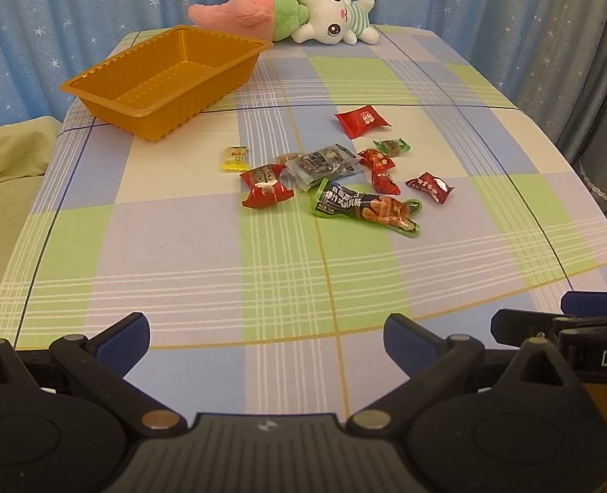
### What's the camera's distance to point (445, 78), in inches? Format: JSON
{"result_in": 24.0}

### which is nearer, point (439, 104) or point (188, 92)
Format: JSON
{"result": "point (188, 92)"}

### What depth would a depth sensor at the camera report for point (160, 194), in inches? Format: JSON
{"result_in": 14.9}

